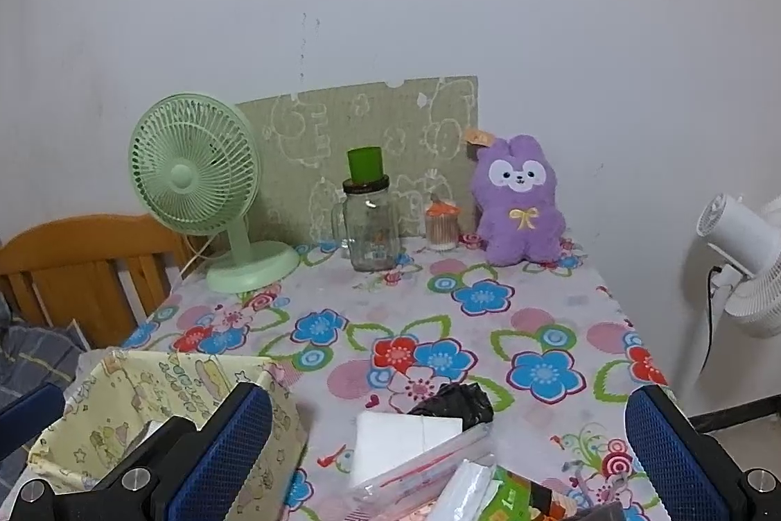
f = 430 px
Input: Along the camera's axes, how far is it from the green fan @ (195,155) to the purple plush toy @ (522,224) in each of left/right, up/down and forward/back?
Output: Right 457 millimeters, then down 88 millimeters, then forward 145 millimeters
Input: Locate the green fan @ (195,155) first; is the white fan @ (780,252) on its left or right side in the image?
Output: Right
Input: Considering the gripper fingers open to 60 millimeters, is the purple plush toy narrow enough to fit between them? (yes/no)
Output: No
